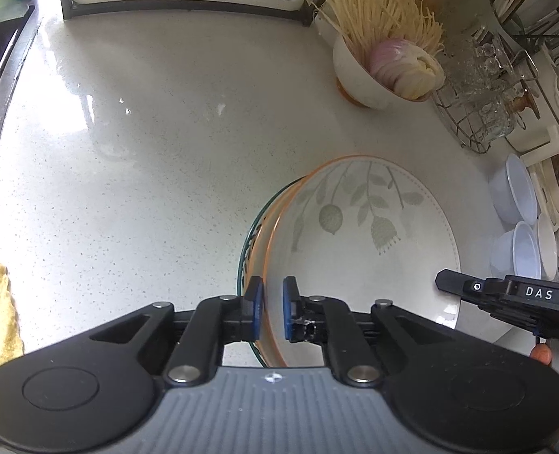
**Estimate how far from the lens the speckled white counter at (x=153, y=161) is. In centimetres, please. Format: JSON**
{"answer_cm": 21.3}

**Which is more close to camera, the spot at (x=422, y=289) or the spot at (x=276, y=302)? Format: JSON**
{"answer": "spot at (x=276, y=302)"}

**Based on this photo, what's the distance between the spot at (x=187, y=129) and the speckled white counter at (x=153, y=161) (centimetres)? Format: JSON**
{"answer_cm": 3.9}

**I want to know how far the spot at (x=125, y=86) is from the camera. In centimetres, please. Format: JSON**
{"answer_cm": 21.6}

